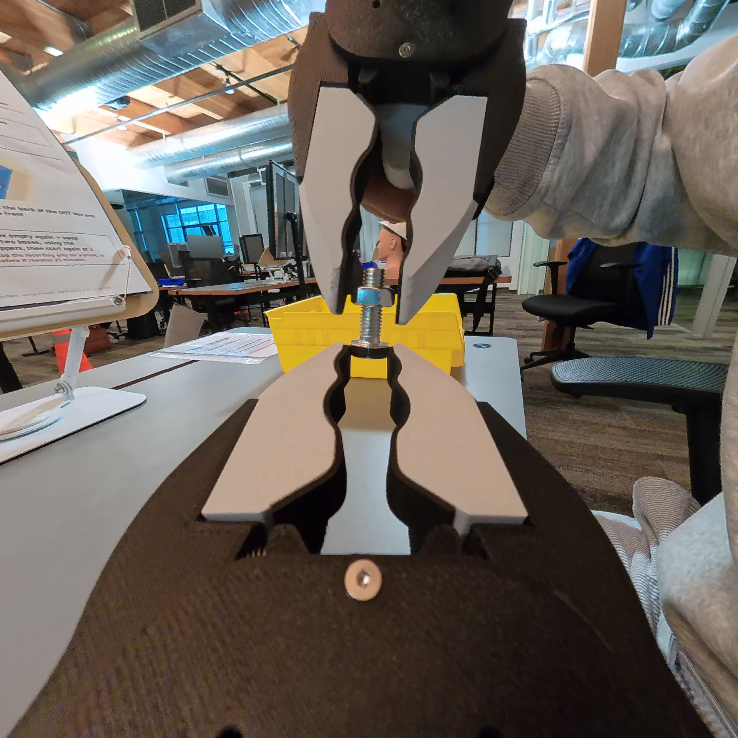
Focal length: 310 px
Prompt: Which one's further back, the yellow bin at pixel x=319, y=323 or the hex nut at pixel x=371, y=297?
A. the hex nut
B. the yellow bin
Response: B

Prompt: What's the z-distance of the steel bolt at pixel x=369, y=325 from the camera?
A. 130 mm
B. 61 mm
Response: A

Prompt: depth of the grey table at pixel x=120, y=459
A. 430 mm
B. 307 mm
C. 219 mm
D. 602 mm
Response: B

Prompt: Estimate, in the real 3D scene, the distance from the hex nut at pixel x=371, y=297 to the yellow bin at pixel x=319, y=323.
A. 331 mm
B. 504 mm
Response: A

